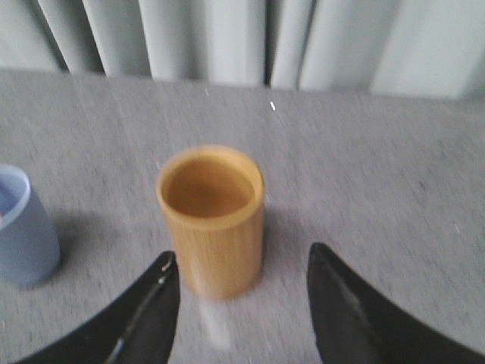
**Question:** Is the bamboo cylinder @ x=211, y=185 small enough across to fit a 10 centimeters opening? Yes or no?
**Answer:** yes

